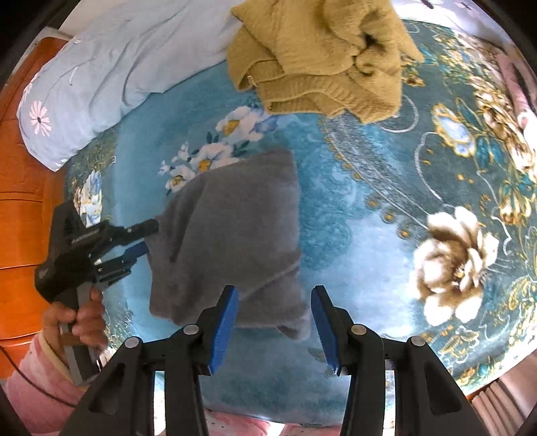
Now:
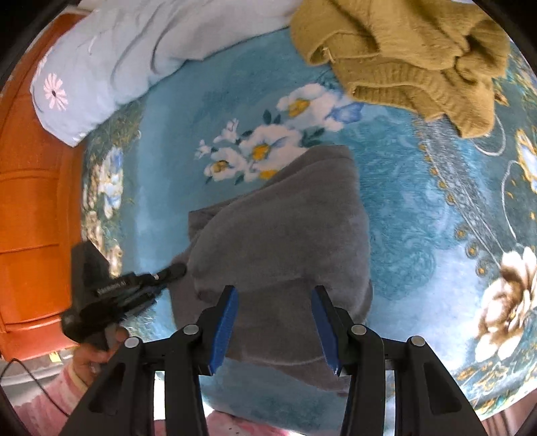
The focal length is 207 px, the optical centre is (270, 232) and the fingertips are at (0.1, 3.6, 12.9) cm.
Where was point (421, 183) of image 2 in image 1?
[327, 168]
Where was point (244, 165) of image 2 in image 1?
[194, 177]
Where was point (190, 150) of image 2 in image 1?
[155, 169]
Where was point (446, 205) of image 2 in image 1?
[354, 181]
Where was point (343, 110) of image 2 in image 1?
[263, 123]
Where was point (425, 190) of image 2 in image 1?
[332, 173]
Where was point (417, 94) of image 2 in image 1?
[319, 98]
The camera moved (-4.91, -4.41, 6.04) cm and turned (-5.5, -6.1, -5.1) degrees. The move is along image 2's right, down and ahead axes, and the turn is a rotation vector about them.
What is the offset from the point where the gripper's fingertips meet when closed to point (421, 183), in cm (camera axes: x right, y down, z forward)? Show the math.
In image 1: (327, 168)
Lens distortion: too large to triangulate
Estimated depth ≈ 16.4 cm
Right of the camera ≈ 15.3 cm
Down from the camera ≈ -5.0 cm
Offset = (right, down, depth) - fingertips = (15.3, -5.0, 16.4) - (0.1, 3.6, 12.9) = (15.2, -8.6, 3.5) cm
Between the fingers? no
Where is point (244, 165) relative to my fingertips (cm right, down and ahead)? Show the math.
In image 1: (194, 177)
Lens distortion: too large to triangulate
Estimated depth ≈ 25.6 cm
Right of the camera ≈ -3.3 cm
Down from the camera ≈ -8.6 cm
Offset = (right, down, depth) - fingertips = (-3.3, -8.6, 25.6) - (0.1, 3.6, 12.9) = (-3.4, -12.2, 12.7) cm
Between the fingers? no
